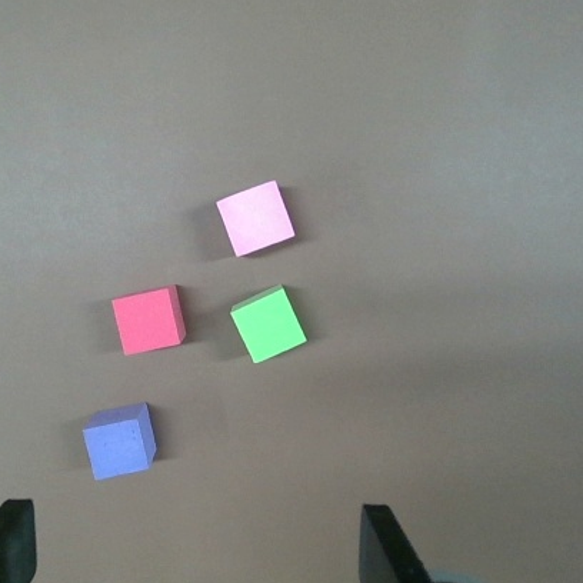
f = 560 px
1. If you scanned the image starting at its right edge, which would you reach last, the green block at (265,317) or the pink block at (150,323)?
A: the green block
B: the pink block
B
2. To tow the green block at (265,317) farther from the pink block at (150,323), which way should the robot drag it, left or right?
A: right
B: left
A
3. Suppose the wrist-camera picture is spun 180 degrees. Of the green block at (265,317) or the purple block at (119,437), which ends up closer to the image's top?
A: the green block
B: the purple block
B
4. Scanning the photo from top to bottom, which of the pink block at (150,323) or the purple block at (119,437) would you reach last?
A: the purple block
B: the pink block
A
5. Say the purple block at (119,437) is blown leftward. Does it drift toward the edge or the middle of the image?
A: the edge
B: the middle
A
